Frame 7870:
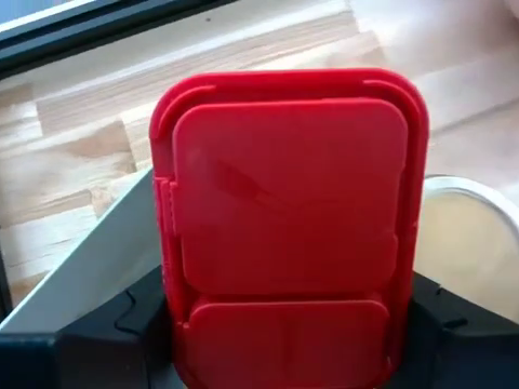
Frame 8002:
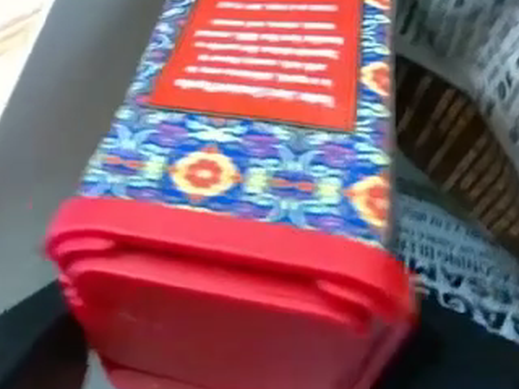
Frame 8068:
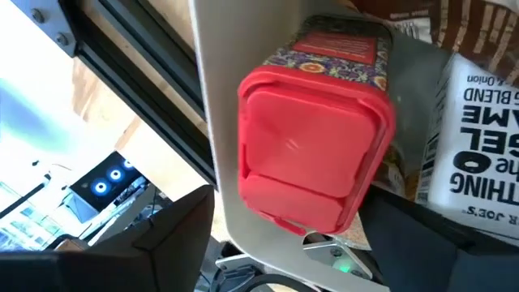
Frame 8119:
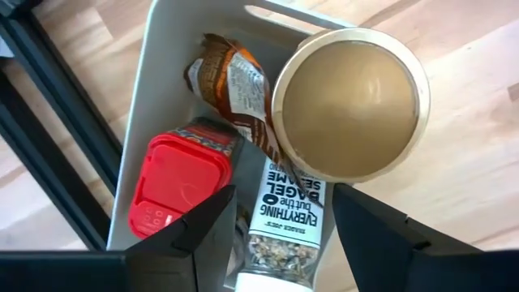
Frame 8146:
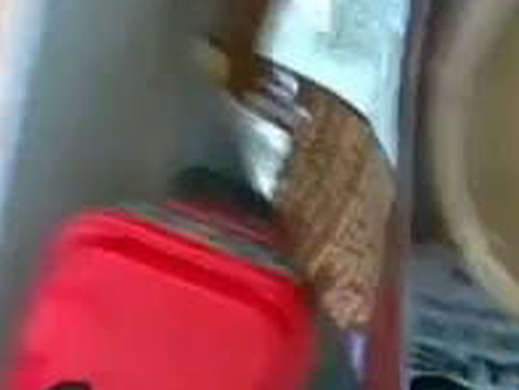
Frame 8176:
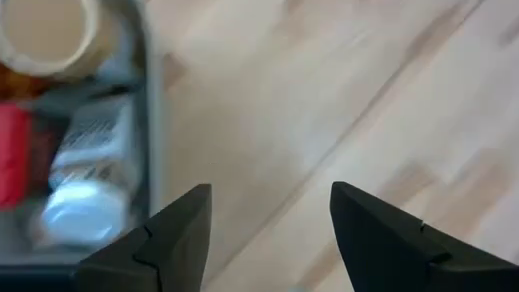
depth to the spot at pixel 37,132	8.3 in.
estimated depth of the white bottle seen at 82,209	7.1 in.
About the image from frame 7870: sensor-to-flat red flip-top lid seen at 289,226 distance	2.5 in.
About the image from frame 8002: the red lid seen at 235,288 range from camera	2.5 in.
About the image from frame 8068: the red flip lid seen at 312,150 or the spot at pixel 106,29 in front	The red flip lid seen at 312,150.
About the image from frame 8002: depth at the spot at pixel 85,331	3.2 in.
